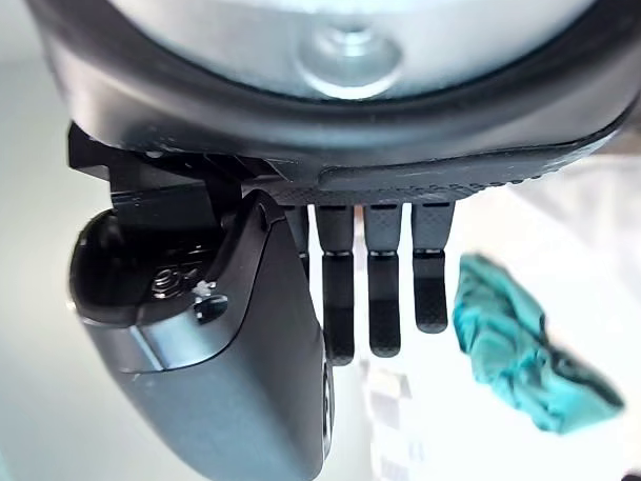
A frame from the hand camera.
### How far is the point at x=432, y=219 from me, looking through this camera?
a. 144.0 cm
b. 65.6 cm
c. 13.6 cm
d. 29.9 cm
c

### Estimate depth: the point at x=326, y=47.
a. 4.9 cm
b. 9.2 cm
a

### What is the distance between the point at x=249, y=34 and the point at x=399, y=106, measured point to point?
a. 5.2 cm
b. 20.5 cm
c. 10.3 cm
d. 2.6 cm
d

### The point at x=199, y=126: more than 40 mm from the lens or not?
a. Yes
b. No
a

